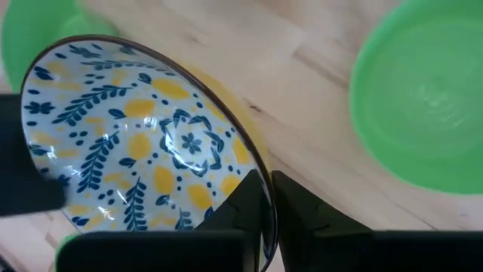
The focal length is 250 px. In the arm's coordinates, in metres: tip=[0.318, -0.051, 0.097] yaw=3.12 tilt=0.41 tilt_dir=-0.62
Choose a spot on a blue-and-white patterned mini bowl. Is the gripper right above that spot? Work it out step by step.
Blue-and-white patterned mini bowl: pixel (133, 138)
Where the gripper would land: (297, 145)
Error right in the image ≈ -0.081 m
Error up in the image ≈ 0.013 m
Image right, in the arm's axes = (cos(yaw), sin(yaw)) = (cos(3.12), sin(3.12)) = (-1.000, 0.022)
Image up, in the arm's axes = (-sin(yaw), cos(yaw)) = (-0.022, -1.000)
Move = error right × image right + error up × image up = -0.081 × (-1.000, 0.022) + 0.013 × (-0.022, -1.000) = (0.081, -0.015) m
Goal = tip + move = (0.318, -0.051) + (0.081, -0.015) = (0.399, -0.066) m
Length of the move = √(0.081² + (-0.015)²) = 0.082 m
Lined up (within 0.02 m)? 0.082 ≥ 0.02, so no
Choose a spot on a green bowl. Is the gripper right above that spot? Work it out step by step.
Green bowl: pixel (416, 82)
Where the gripper would land: (297, 145)
Error right in the image ≈ 0.083 m
Error up in the image ≈ 0.051 m
Image right, in the arm's axes = (cos(yaw), sin(yaw)) = (cos(3.12), sin(3.12)) = (-1.000, 0.022)
Image up, in the arm's axes = (-sin(yaw), cos(yaw)) = (-0.022, -1.000)
Move = error right × image right + error up × image up = 0.083 × (-1.000, 0.022) + 0.051 × (-0.022, -1.000) = (-0.084, -0.049) m
Goal = tip + move = (0.318, -0.051) + (-0.084, -0.049) = (0.234, -0.100) m
Length of the move = √((-0.084)² + (-0.049)²) = 0.097 m
Lined up (within 0.02 m)? 0.097 ≥ 0.02, so no
